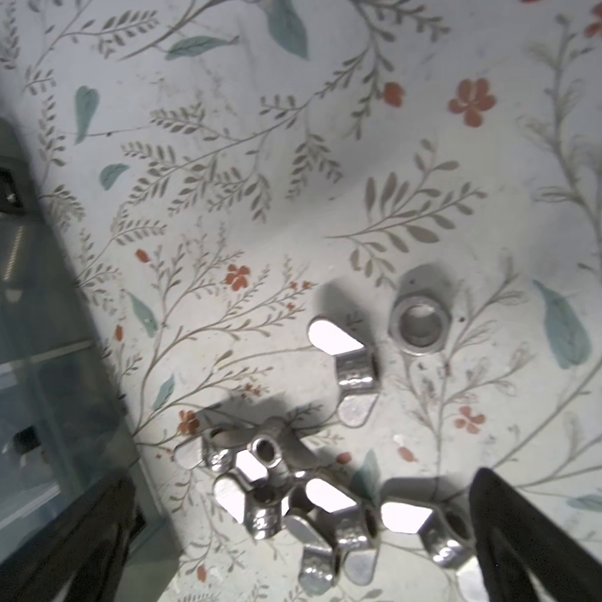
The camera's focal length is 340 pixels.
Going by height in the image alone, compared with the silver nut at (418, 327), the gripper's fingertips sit lower.
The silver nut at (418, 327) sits 8.5 centimetres from the gripper's fingertips.
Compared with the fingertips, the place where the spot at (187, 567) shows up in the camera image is lower.
